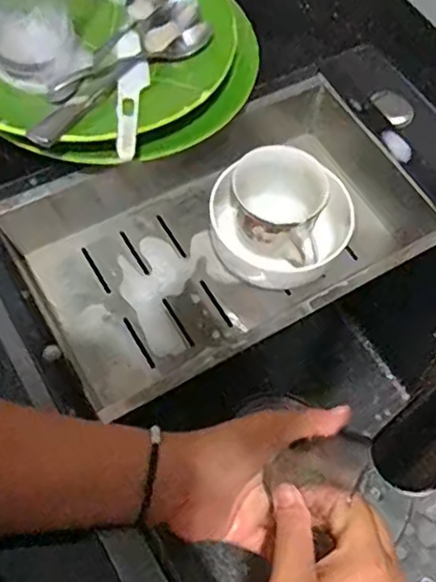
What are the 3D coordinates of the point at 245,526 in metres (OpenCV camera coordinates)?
(0.018, 0.154, 0.402)

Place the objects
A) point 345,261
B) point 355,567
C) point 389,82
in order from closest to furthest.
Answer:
point 355,567 → point 345,261 → point 389,82

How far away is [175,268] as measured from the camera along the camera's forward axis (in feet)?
1.736

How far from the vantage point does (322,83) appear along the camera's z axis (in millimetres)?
570

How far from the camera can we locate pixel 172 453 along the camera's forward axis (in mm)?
361

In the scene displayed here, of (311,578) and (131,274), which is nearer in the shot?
(311,578)

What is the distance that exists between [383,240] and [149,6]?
28.0 cm

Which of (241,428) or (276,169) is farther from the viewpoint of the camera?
(276,169)

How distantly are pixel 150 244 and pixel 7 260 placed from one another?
0.407 feet

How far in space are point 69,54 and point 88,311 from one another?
7.75 inches

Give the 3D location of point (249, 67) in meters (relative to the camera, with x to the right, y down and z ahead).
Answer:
(0.026, -0.182, 0.510)

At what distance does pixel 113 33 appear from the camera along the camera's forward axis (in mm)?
513

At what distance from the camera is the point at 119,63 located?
0.482 m

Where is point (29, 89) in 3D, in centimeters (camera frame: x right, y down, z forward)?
(-14.0, -14.9, 46.4)

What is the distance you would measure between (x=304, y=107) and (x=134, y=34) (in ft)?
0.554

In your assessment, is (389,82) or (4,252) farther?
(389,82)

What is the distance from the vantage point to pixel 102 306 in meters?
0.502

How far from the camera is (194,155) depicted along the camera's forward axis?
0.566 meters

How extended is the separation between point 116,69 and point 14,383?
24.7 cm

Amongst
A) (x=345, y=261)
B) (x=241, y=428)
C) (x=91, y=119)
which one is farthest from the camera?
(x=345, y=261)

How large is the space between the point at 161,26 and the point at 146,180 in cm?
12.9

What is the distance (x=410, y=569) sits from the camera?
1.936ft

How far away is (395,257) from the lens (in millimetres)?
490
